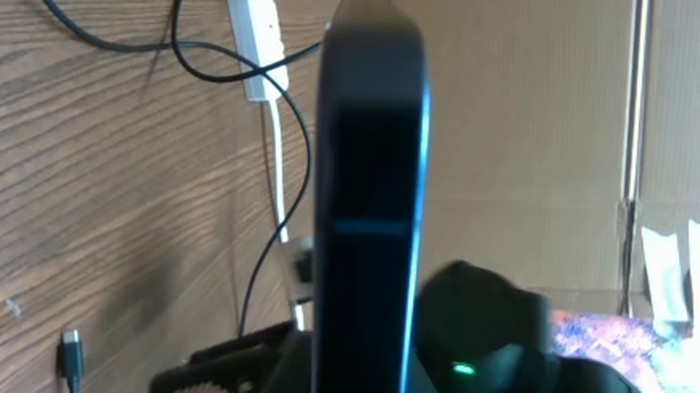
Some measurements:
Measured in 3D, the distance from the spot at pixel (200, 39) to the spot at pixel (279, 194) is 20 centimetres.
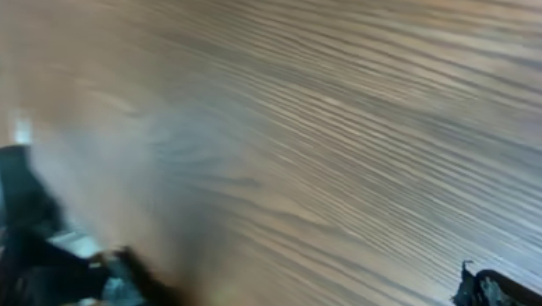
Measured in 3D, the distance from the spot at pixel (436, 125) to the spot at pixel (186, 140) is 24 centimetres.
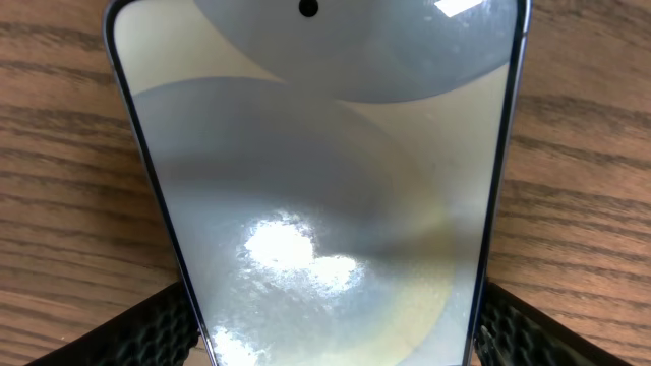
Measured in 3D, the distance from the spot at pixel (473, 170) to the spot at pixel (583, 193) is 4 centimetres.
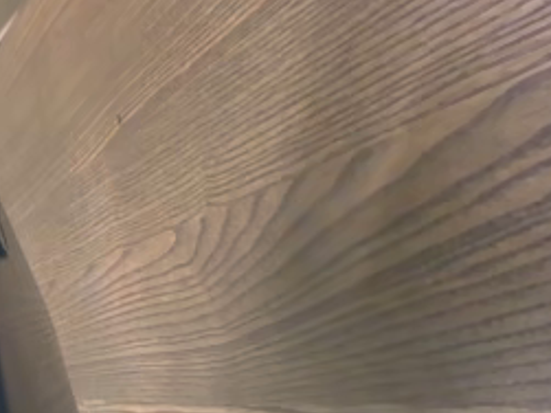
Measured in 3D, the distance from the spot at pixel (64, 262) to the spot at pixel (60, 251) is 1 centimetre.
